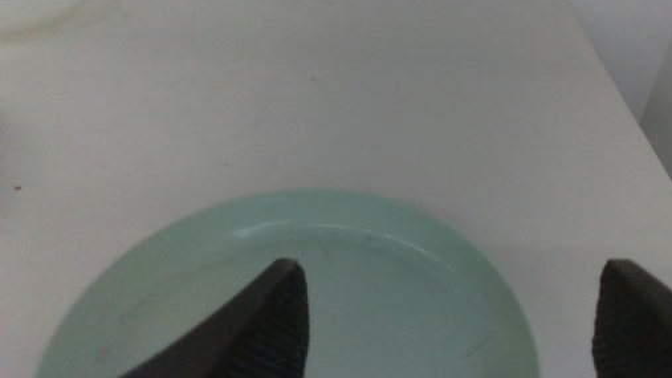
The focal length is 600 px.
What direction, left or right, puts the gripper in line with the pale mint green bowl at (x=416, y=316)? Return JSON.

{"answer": "left"}

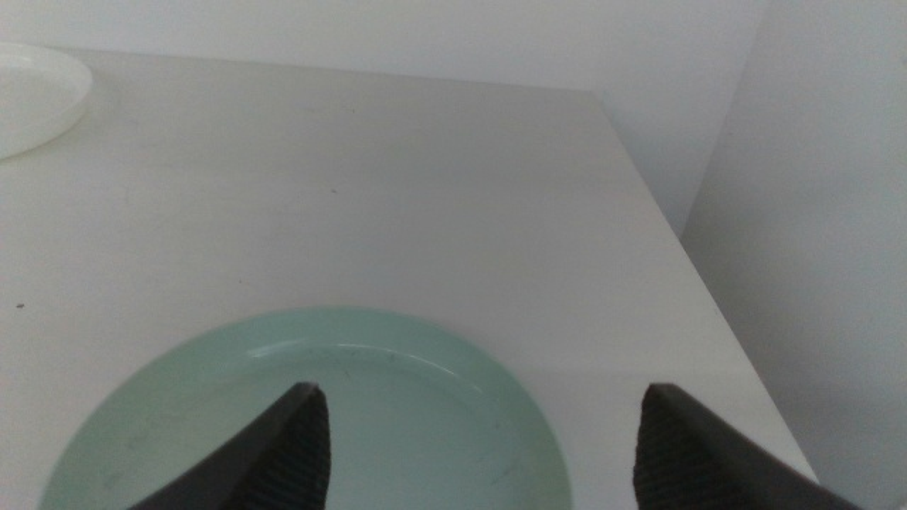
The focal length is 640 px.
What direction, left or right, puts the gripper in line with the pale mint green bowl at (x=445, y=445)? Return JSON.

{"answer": "left"}

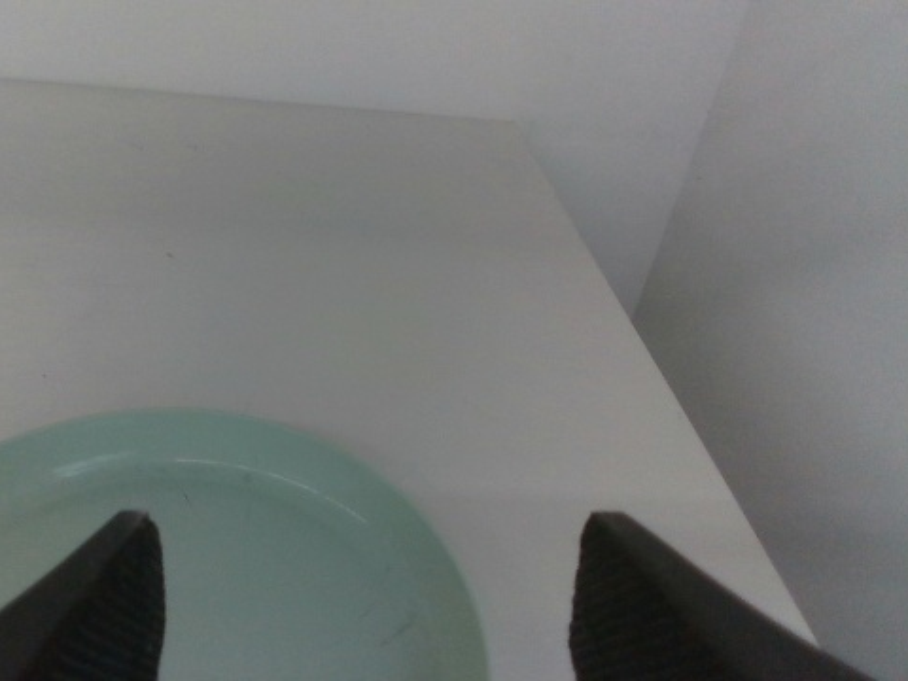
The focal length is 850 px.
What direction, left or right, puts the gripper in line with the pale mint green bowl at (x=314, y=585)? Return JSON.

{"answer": "left"}

